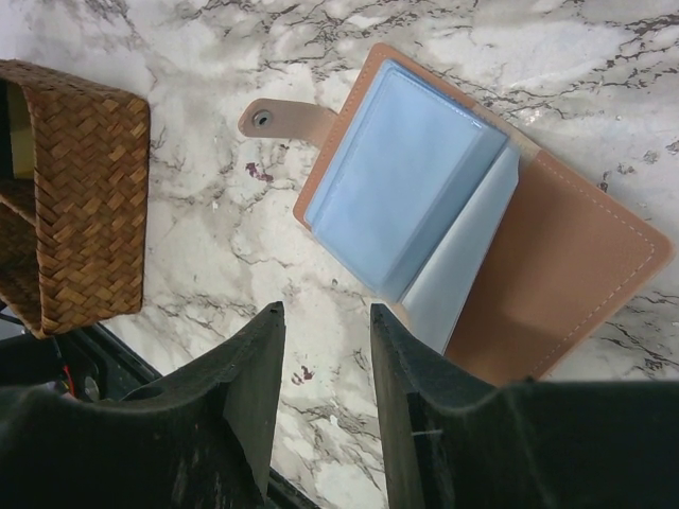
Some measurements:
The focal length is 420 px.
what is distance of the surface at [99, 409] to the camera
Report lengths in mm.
about 41 mm
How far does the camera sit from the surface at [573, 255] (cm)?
about 16.2 cm
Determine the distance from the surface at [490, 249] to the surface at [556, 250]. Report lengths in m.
about 0.027 m
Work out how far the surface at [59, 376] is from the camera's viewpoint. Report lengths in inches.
about 18.9 in
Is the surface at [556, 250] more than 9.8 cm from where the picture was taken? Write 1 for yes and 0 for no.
1
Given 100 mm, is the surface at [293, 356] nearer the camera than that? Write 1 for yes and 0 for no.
0
